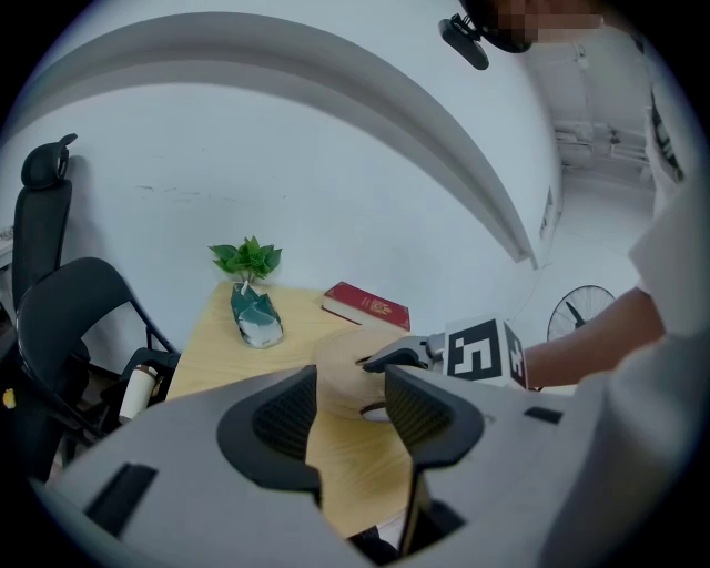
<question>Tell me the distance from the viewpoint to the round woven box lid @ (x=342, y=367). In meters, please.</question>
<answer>Depth: 0.245 m.</answer>
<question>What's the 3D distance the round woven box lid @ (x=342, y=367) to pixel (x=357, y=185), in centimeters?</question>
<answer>My estimate is 55.2 cm.</answer>
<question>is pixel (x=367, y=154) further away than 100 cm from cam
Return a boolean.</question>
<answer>false</answer>
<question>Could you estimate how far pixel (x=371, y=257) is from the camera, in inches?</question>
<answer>Close to 26.4 in.</answer>
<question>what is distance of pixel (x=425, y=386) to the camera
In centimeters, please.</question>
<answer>6.7 cm.</answer>
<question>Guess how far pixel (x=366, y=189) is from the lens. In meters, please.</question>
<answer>0.548 m from the camera.</answer>
